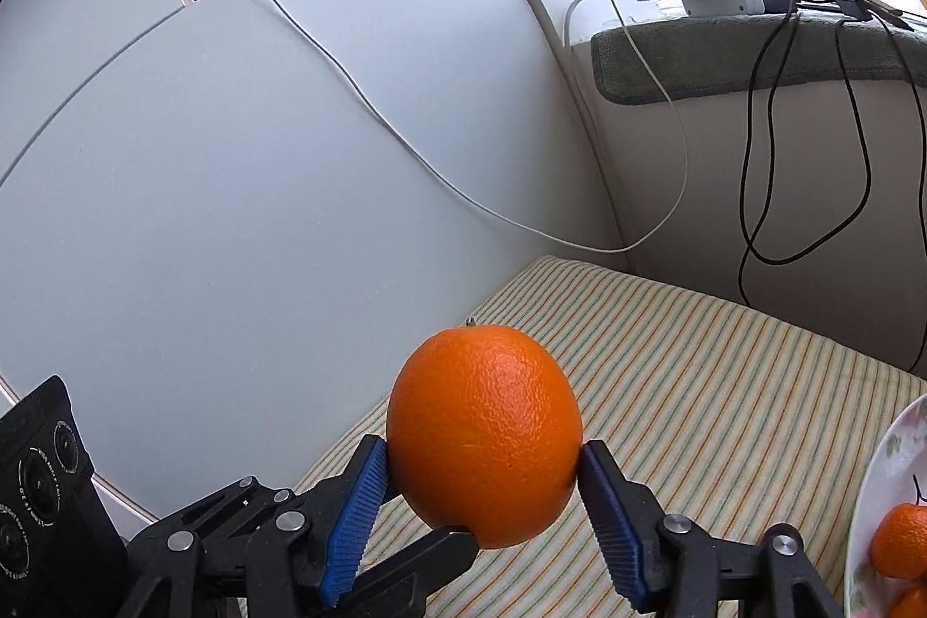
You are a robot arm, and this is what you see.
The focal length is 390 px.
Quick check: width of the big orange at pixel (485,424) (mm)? 59 mm
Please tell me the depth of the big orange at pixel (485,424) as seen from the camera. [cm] 10.2 cm
